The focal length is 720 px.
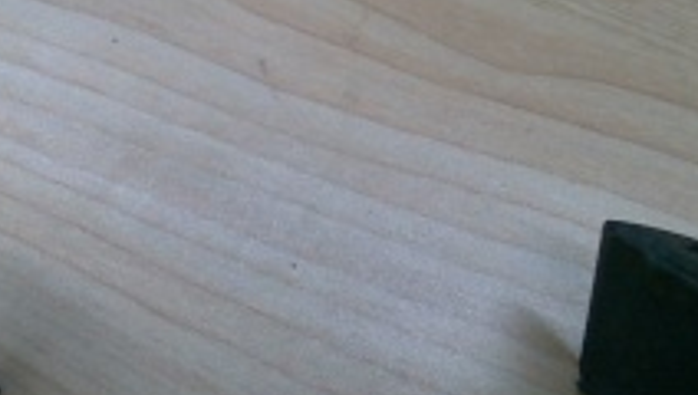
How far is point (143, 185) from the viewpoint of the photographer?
110 millimetres

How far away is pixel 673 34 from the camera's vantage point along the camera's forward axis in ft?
0.467

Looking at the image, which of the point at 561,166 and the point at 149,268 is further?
the point at 561,166

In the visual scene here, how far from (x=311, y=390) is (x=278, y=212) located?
28 millimetres

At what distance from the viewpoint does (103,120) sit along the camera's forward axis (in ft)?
0.377

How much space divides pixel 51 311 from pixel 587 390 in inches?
2.98

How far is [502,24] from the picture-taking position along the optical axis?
0.138m

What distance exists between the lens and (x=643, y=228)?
90 mm

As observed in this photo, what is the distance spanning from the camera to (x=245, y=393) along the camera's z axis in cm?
9.7

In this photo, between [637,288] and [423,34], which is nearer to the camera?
[637,288]

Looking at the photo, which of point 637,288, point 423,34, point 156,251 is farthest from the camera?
point 423,34

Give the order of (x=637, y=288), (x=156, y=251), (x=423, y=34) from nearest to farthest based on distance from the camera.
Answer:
(x=637, y=288), (x=156, y=251), (x=423, y=34)

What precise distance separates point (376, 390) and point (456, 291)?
20mm

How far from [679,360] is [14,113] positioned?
10.0cm

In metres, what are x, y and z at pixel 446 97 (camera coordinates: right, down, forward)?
(0.016, -0.017, 0.127)

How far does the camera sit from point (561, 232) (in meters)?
0.118

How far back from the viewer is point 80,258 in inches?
4.03

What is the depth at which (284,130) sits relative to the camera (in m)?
0.119

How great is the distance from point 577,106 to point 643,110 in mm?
11

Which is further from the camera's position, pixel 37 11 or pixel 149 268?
pixel 37 11

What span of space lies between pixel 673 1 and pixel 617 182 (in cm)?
4.5

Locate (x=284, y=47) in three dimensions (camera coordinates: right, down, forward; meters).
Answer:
(-0.012, -0.027, 0.128)

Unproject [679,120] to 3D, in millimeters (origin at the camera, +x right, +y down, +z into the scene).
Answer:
(55, -13, 132)
